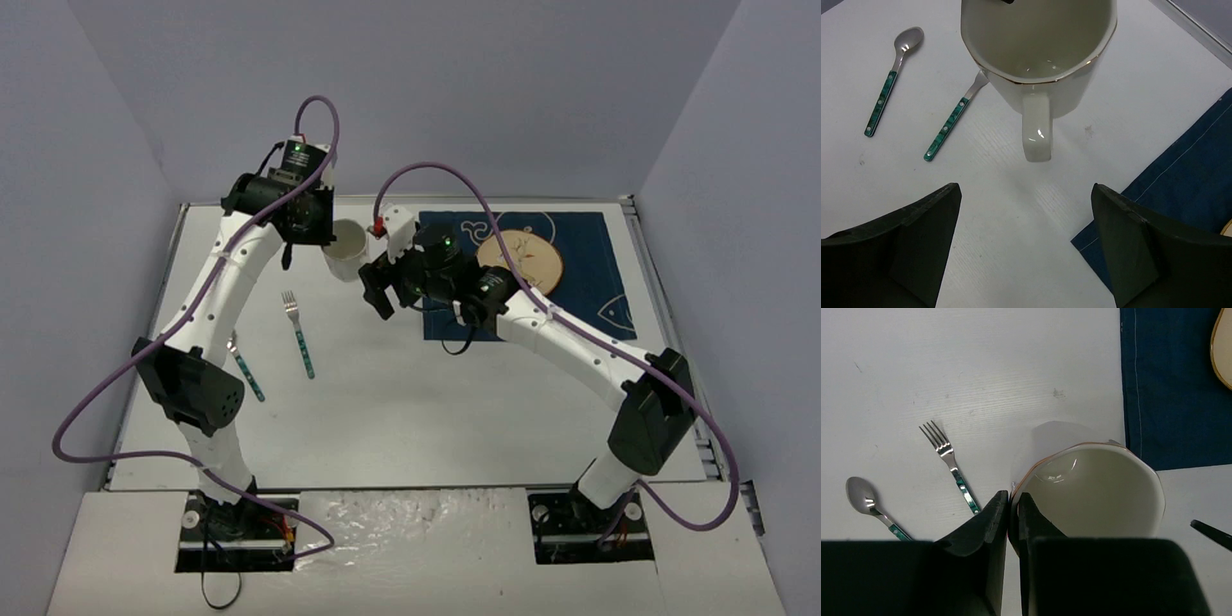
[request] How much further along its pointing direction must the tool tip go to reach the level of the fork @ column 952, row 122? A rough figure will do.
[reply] 210 mm
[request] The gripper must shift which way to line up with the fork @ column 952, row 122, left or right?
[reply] left
